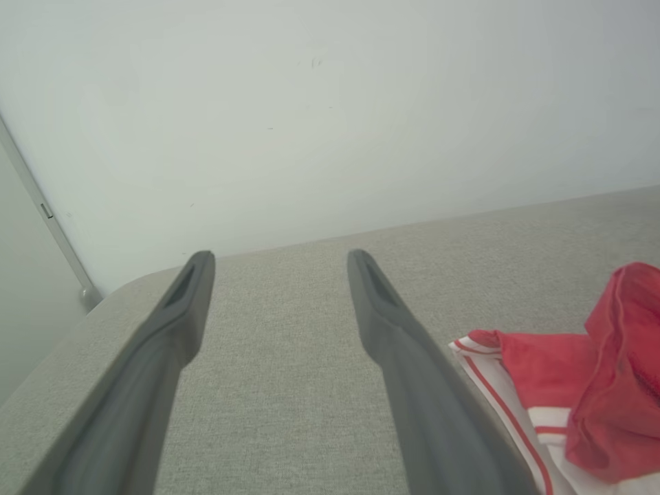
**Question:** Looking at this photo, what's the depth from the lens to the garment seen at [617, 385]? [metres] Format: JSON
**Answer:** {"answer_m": 0.17}

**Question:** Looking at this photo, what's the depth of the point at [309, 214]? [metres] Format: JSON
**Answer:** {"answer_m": 0.72}

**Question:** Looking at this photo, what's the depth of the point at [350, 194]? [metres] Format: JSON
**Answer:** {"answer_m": 0.70}

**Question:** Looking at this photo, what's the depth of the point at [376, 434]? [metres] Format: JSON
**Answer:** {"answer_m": 0.23}

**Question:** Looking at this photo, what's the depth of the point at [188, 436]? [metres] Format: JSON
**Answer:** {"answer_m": 0.25}

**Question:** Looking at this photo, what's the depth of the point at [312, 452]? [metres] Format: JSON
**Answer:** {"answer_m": 0.23}

